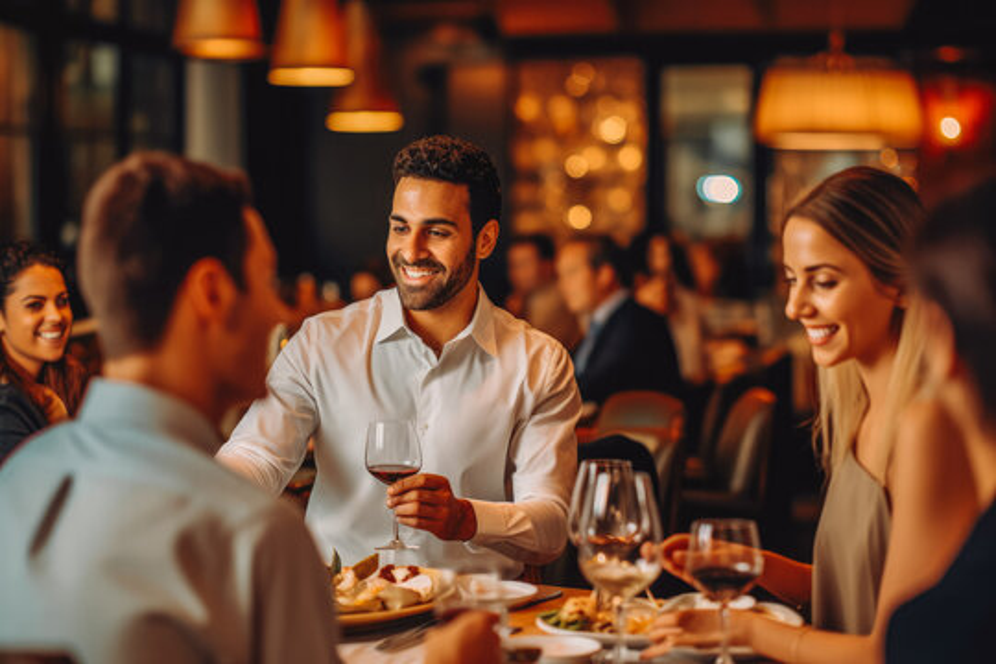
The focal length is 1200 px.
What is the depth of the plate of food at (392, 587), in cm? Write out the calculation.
Opposite edges: (333, 599), (438, 575)
Physical size ≈ 17.3 cm
Size in the image = sqrt((438 - 333)^2 + (599 - 575)^2) = 108 px
Depth = focal length * physical size / size in the image = 1200 * 17.3 / 108 = 192.2 cm
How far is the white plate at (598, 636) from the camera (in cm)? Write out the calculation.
Opposite edges: (534, 624), (651, 641)
Physical size ≈ 17.7 cm
Size in the image = sqrt((651 - 534)^2 + (641 - 624)^2) = 118 px
Depth = focal length * physical size / size in the image = 1200 * 17.7 / 118 = 180.0 cm
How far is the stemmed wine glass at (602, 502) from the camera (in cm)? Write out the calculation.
Opposite edges: (601, 459), (601, 544)
Physical size ≈ 12.2 cm
Size in the image = 544 - 459 = 85 px
Depth = focal length * physical size / size in the image = 1200 * 12.2 / 85 = 172.2 cm
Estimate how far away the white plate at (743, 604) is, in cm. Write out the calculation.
Opposite edges: (662, 612), (793, 609)
Physical size ≈ 21.0 cm
Size in the image = sqrt((793 - 662)^2 + (612 - 609)^2) = 131 px
Depth = focal length * physical size / size in the image = 1200 * 21.0 / 131 = 192.4 cm
